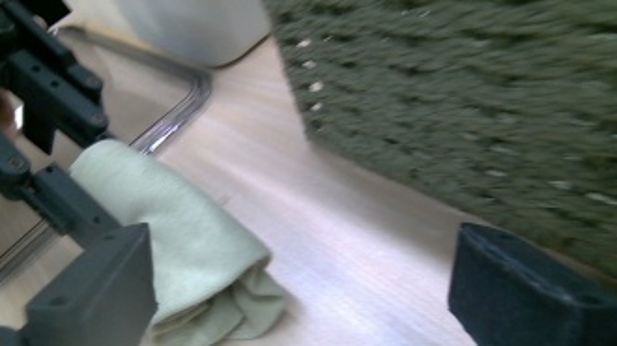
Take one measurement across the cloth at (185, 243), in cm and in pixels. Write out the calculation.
Physical size ≈ 8.0 cm
Opposite edges: (139, 152), (233, 337)
Apparent size = √((233 − 139)² + (337 − 152)²) = 208 px
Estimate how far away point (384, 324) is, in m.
0.140
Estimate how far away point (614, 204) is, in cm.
10.7
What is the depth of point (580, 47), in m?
0.088
